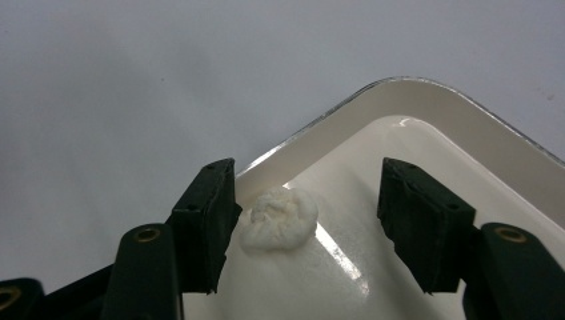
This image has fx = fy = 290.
**Question:** Distance of the surface at (407, 230) from camera < 0.2 m?
A) No
B) Yes
**Answer:** B

**Question:** Depth reading at the surface at (76, 55)?
A) 0.172 m
B) 0.314 m
**Answer:** A

**Question:** Quick one: depth of the surface at (383, 108)?
A) 0.040 m
B) 0.128 m
C) 0.230 m
D) 0.072 m
**Answer:** B

